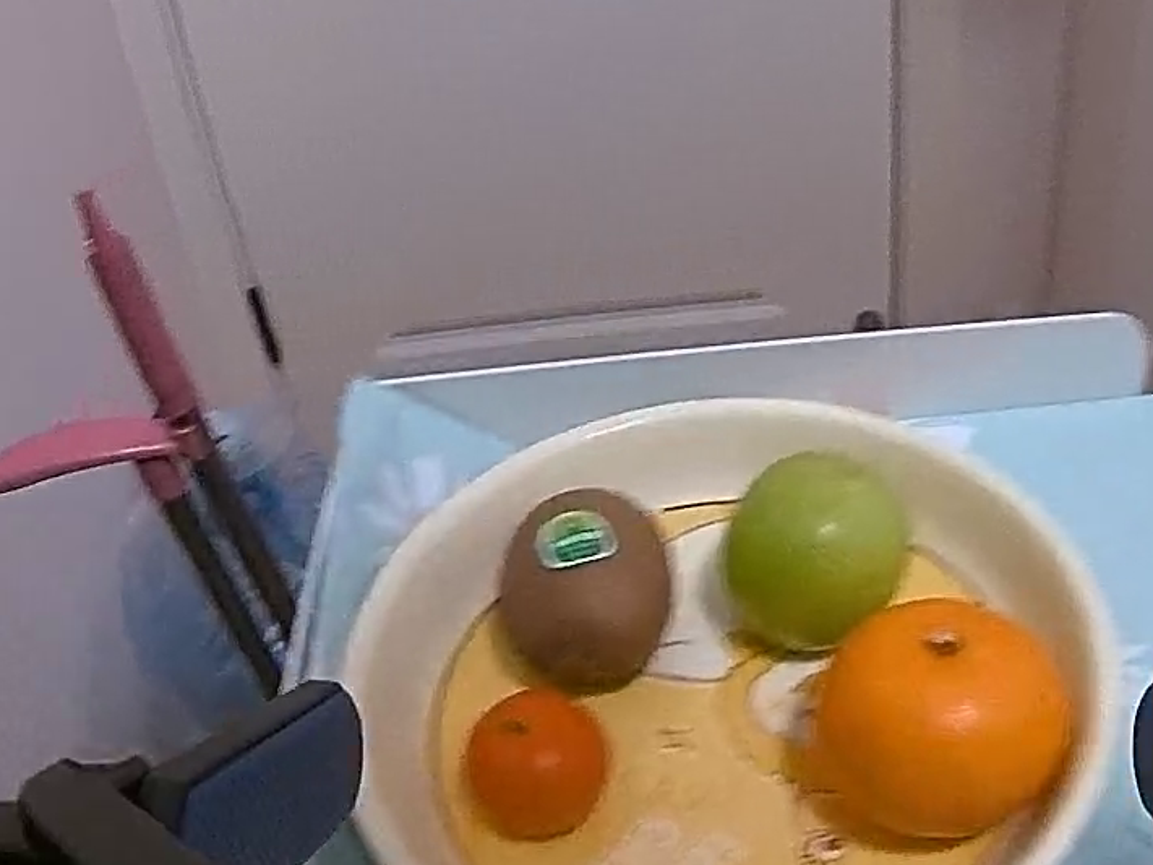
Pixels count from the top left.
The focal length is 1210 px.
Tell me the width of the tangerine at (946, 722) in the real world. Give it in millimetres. 62
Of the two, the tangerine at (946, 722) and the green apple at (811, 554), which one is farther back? green apple
